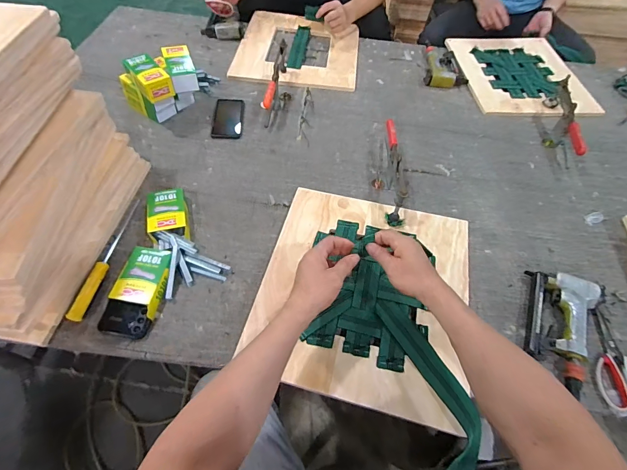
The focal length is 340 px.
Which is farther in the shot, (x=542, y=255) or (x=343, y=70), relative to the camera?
(x=343, y=70)

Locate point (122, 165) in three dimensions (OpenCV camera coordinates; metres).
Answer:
(-0.421, -0.154, 0.768)

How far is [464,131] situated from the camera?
38.56 inches

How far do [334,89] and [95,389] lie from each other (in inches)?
45.48

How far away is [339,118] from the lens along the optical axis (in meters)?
0.99

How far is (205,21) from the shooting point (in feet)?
4.12

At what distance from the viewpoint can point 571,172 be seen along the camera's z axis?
2.987 feet

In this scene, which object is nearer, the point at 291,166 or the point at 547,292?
the point at 547,292

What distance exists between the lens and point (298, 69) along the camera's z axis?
108.8 centimetres

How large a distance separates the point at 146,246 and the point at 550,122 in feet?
3.82

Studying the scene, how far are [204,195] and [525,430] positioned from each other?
28.59 inches

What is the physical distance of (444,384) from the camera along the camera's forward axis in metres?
0.58

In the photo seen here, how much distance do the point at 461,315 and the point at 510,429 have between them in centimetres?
13.9

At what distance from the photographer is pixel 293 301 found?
49.2 cm

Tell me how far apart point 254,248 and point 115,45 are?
35.65 inches

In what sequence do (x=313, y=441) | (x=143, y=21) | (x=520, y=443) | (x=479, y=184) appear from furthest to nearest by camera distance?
(x=143, y=21), (x=313, y=441), (x=479, y=184), (x=520, y=443)

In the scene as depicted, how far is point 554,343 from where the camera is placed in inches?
24.55

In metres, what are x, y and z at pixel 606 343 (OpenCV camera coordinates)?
(0.556, 0.206, 0.633)

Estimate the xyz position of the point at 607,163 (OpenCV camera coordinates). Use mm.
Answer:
(826, -201, 928)

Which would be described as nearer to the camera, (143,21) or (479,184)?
(479,184)

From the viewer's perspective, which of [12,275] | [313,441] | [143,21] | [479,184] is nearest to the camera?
[12,275]

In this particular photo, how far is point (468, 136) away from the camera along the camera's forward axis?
97.2cm

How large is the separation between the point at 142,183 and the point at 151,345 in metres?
0.39
